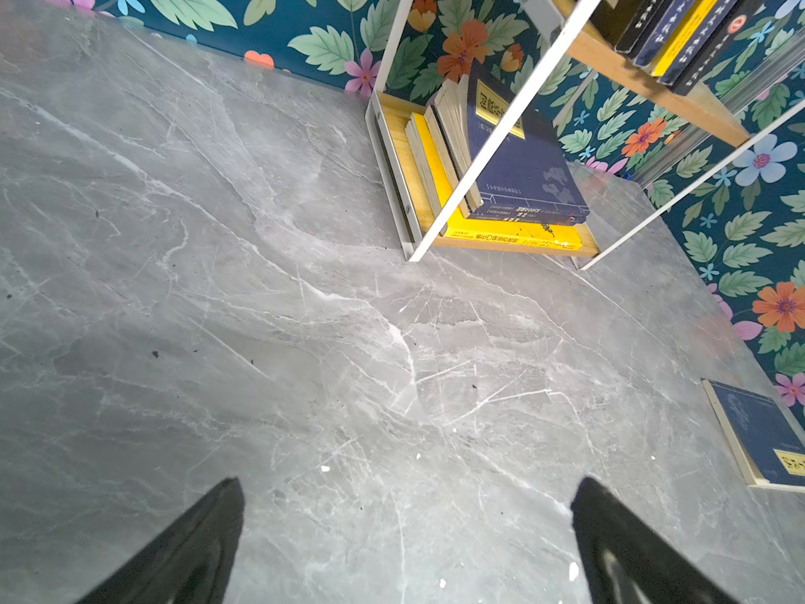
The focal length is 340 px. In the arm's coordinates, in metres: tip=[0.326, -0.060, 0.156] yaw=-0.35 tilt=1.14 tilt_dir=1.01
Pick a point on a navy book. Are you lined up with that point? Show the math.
Navy book: at (521, 167)
Spot straight below the gripper: (305, 537)
Offset right in the image ≈ 0.160 m
Offset up in the image ≈ 0.313 m
Image right, in the arm's axes = (cos(yaw), sin(yaw)) = (cos(-0.35), sin(-0.35)) = (0.939, -0.343)
Image up, in the arm's axes = (-sin(yaw), cos(yaw)) = (0.343, 0.939)
Move = offset right · image right + offset up · image up = 0.160 · (0.939, -0.343) + 0.313 · (0.343, 0.939) = (0.258, 0.239) m
Goal = tip + move = (0.326, -0.060) + (0.258, 0.239) = (0.584, 0.179) m
Length of the move = √(0.258² + 0.239²) = 0.352 m
Lined up (within 0.02 m)? 0.352 ≥ 0.02, so no
